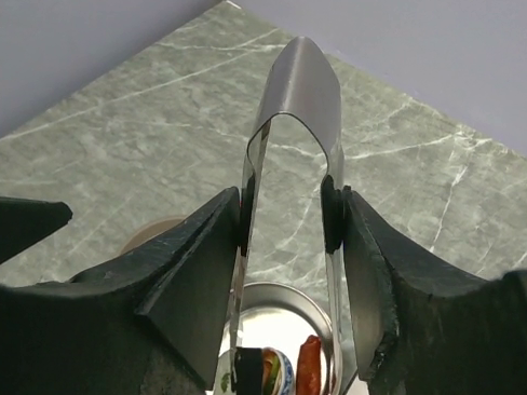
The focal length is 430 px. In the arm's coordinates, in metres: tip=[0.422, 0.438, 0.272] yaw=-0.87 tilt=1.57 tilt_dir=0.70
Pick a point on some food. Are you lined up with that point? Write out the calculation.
Food: pixel (309, 356)
Where the gripper would land if lowered vertically: (300, 362)
Offset right in the image ≈ 0.007 m
Offset up in the image ≈ 0.005 m
Image right, in the arm's axes = (cos(yaw), sin(yaw)) = (cos(-0.87), sin(-0.87)) = (0.645, -0.764)
Image up, in the arm's axes = (-sin(yaw), cos(yaw)) = (0.764, 0.645)
Move = offset right * image right + offset up * image up = 0.007 * (0.645, -0.764) + 0.005 * (0.764, 0.645) = (0.008, -0.002) m
New position = tip + move = (0.422, 0.438) + (0.008, -0.002) = (0.430, 0.436) m
Length of the move = sqrt(0.008^2 + (-0.002)^2) = 0.008 m
Lined up (within 0.02 m)? 0.008 < 0.02, so yes
